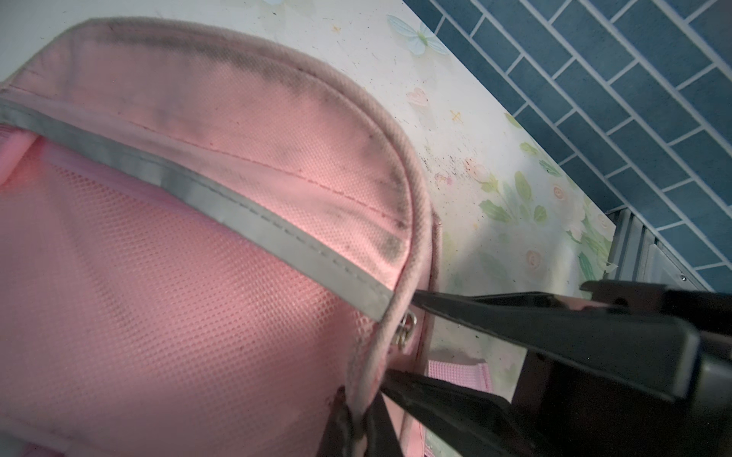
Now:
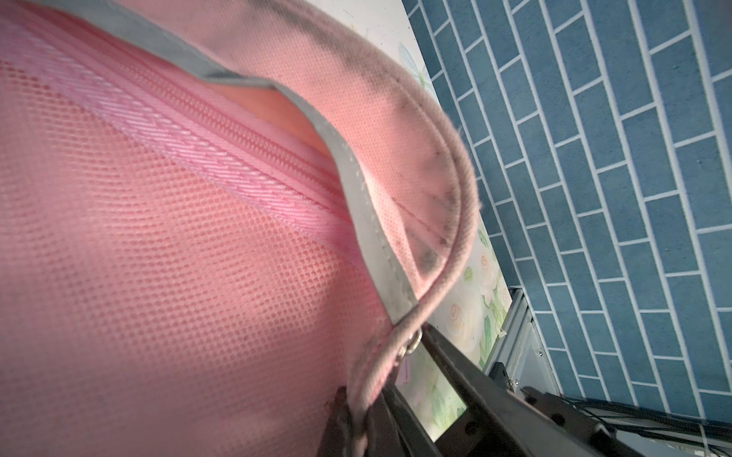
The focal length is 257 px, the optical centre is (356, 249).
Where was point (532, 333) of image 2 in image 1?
[662, 256]
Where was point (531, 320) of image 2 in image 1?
[654, 241]
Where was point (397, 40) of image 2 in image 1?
[384, 14]
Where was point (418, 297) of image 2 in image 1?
moved
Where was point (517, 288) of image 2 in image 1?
[620, 209]
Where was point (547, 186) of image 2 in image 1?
[617, 73]
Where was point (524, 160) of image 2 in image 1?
[574, 58]
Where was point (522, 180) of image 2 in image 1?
[581, 82]
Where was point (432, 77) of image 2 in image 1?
[435, 29]
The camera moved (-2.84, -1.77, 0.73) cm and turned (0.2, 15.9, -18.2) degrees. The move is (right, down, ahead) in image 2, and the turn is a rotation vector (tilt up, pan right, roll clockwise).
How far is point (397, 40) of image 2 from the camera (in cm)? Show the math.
In image 1: (384, 14)
Lens distortion: small, but non-square pixels can throw off triangulation
Estimated depth: about 43.0 cm
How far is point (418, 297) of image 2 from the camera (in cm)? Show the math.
In image 1: it moved, so can't triangulate
Estimated depth: about 8.4 cm
